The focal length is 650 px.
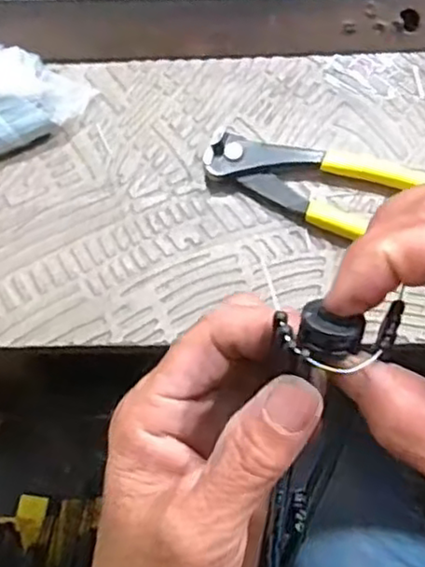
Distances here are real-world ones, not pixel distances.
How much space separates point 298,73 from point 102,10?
121 mm

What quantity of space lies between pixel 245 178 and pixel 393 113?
0.320 feet

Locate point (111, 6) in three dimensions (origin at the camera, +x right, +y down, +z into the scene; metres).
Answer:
(-0.058, -0.163, 0.383)

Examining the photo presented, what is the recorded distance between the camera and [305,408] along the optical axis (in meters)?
0.188

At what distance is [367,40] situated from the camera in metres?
0.374

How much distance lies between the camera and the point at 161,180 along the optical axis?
0.368 metres

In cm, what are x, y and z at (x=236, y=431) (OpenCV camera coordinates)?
(0.8, 4.3, 19.9)

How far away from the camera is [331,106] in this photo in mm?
371

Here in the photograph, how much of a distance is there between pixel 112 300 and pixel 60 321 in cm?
2.7

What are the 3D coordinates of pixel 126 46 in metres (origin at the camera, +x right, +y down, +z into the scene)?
(-0.050, -0.143, 0.392)

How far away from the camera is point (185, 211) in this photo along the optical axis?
36.2cm

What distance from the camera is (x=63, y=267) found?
1.178ft

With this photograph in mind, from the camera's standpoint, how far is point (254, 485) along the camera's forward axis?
196 millimetres

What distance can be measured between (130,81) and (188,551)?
0.279m

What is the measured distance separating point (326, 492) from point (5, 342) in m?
0.291

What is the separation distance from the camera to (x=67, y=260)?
36.0cm

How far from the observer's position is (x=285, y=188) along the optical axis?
1.161ft
